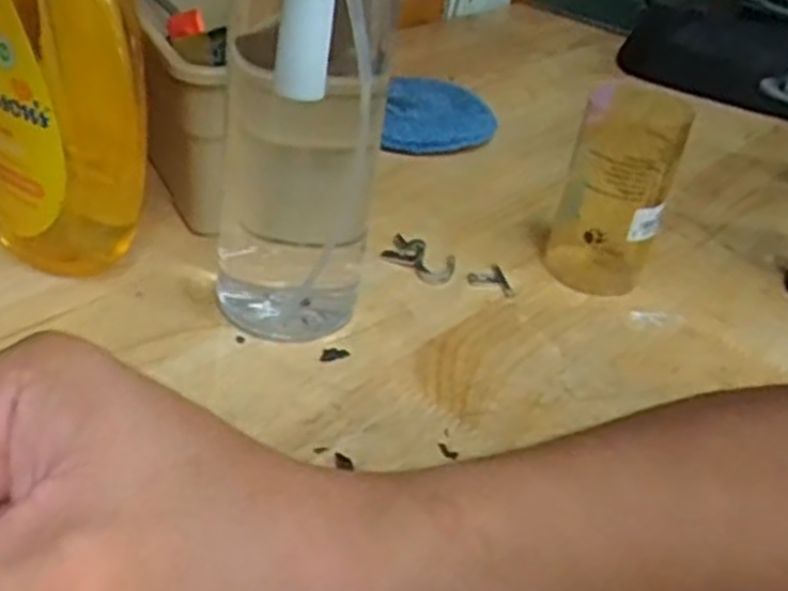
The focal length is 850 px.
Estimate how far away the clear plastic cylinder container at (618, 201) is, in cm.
43.9
